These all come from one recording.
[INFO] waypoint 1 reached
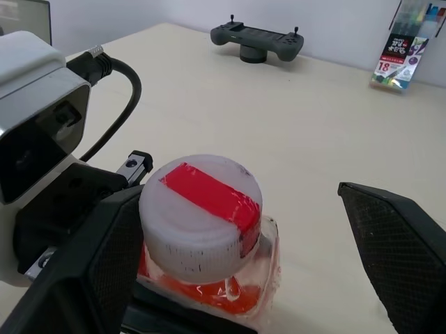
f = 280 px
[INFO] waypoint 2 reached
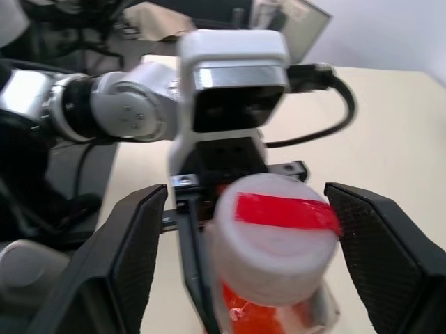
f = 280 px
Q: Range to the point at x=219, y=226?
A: The camera's distance to the point at x=219, y=226 comes out to 88mm.
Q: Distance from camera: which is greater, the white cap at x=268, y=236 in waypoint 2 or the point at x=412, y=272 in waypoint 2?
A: Depth comparison of the white cap at x=268, y=236 in waypoint 2 and the point at x=412, y=272 in waypoint 2: the farther is the white cap at x=268, y=236 in waypoint 2.
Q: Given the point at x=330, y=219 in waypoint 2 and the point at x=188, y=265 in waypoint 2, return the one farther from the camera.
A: Between the point at x=330, y=219 in waypoint 2 and the point at x=188, y=265 in waypoint 2, the more distant from the lens is the point at x=188, y=265 in waypoint 2.
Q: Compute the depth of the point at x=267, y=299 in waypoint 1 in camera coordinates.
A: From the lens, the point at x=267, y=299 in waypoint 1 is about 106mm away.
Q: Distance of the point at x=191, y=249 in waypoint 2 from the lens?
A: The camera sees the point at x=191, y=249 in waypoint 2 at a depth of 119mm.
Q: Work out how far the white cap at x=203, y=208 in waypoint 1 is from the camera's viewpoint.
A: The camera sees the white cap at x=203, y=208 in waypoint 1 at a depth of 83mm.
